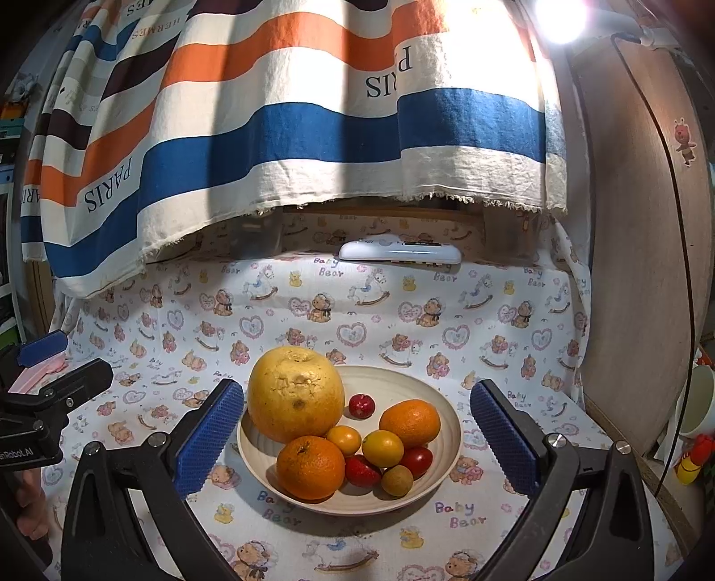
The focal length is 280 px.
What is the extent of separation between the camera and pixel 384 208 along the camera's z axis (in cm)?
44.3

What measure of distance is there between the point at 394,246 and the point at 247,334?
220 mm

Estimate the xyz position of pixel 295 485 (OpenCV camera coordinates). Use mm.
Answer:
(-41, 122, 149)

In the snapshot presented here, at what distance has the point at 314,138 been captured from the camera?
0.806 ft

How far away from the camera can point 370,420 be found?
0.252m

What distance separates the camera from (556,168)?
19.8cm

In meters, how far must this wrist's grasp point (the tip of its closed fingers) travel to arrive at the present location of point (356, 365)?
0.221

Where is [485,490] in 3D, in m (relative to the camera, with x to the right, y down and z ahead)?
(0.102, 0.151, 0.162)

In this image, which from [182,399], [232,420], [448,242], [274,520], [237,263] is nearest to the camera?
[232,420]

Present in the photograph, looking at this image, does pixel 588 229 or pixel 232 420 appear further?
pixel 588 229

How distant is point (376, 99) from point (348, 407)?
15.03 inches

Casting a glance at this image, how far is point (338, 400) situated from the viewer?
0.710 ft

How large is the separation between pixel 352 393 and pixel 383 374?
0.137 ft

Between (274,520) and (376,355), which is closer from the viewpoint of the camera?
(274,520)

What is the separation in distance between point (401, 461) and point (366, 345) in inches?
6.67

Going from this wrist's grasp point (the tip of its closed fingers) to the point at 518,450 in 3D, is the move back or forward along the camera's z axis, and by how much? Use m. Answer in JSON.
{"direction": "back", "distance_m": 0.067}

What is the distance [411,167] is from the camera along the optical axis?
0.251 meters

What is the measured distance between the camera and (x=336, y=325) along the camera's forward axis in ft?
1.091

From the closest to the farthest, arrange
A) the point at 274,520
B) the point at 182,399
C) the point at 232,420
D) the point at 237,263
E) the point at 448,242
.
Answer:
1. the point at 232,420
2. the point at 274,520
3. the point at 182,399
4. the point at 237,263
5. the point at 448,242

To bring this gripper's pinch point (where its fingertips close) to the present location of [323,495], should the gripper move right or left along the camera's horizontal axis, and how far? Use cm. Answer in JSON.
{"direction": "left", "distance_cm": 2.4}

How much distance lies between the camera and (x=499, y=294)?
312 mm

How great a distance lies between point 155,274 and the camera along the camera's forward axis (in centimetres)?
33.2

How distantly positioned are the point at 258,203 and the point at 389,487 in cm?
26.9

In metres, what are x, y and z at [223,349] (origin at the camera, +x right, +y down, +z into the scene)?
(-0.189, 0.068, 0.350)

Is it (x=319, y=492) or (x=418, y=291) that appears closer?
(x=319, y=492)

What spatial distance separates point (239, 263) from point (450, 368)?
0.993 ft

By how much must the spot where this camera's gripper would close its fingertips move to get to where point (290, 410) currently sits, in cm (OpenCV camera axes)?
(-5.1, 4.5, 6.0)
